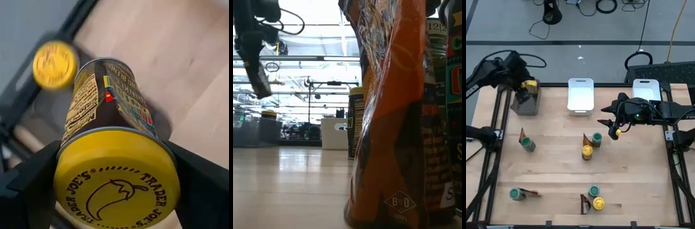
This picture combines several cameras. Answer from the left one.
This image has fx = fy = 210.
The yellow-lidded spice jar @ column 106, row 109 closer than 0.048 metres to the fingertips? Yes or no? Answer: Yes.
